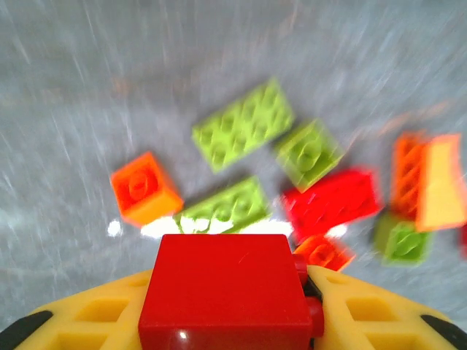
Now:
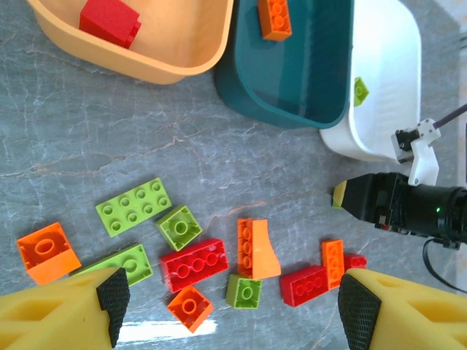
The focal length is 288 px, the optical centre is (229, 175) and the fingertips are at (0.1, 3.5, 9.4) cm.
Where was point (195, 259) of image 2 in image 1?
[330, 200]
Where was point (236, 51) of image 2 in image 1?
out of view
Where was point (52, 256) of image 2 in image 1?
[147, 196]
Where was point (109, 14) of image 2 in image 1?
out of view
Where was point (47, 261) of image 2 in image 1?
[140, 204]
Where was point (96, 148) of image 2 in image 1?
[182, 46]
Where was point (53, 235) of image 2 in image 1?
[145, 170]
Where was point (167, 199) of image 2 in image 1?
[288, 112]
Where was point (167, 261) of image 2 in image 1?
[291, 200]
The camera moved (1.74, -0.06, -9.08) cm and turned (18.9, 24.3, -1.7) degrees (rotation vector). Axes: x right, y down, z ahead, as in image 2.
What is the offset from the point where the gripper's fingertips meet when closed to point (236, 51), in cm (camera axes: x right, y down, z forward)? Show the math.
Same point in image 1: out of view, so can't triangulate
Depth by eye ≈ 26.8 cm
Right of the camera ≈ 0.6 cm
Down from the camera ≈ -11.7 cm
Offset = (right, down, depth) - fingertips = (0.6, -11.7, 26.8) - (0.1, 3.5, 9.4) = (0.5, -15.2, 17.4) cm
Between the fingers? no
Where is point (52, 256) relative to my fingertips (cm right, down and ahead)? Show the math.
Same point in image 1: (147, 196)
Lens distortion: small
Without the rotation = (147, 196) rotated by (-18.9, -24.3, 1.7) degrees = (-36, 314)
Disparity in x = -36 - 52 = -88 px
Pixels from centre = -36 - 229 = -265 px
Depth = (focal length * move right - pixels from centre * move ahead) / disparity = (288 * 1.74 - (-265) * (-9.08)) / (-88) = (501.12 - 2406.2) / (-88) = -1905.08 / (-88) = 21.6 cm
Right of the camera ≈ -13.4 cm
Down from the camera ≈ 6.2 cm
Offset = (right, down, depth) - fingertips = (-13.4, 6.2, 21.6) - (0.1, 3.5, 9.4) = (-13.5, 2.7, 12.2) cm
Between the fingers? no
